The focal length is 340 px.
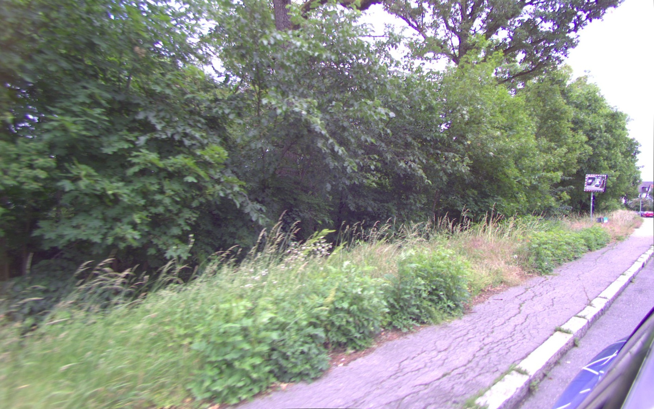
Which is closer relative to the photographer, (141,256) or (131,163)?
(131,163)

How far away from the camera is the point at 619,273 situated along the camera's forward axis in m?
6.80

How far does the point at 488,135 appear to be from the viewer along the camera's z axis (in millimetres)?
9695

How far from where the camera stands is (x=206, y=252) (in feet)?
19.7

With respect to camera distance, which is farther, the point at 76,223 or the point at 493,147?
the point at 493,147

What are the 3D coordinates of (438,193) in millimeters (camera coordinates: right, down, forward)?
(4713, -261, 13730)

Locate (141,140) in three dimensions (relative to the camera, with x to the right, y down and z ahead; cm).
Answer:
(-274, -87, 512)

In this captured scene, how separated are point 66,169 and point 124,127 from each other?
0.92 m

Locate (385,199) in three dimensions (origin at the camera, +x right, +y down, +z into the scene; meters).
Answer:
(2.06, -0.02, 11.19)

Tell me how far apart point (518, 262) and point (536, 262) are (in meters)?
0.31

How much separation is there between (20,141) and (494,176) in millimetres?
15020

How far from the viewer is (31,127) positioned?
157 inches

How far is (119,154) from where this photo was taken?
15.8 feet

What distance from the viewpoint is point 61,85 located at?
4157 mm

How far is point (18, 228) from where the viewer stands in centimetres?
621

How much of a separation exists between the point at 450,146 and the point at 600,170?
16.0m

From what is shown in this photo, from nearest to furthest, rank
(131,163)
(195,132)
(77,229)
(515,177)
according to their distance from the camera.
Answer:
(77,229) → (131,163) → (195,132) → (515,177)

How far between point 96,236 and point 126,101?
6.49 ft

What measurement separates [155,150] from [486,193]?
1230cm

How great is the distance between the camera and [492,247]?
7176mm

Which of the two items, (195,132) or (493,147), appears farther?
(493,147)

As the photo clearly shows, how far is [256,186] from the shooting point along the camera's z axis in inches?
275

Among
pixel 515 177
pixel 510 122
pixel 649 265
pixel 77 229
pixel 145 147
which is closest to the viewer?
pixel 77 229
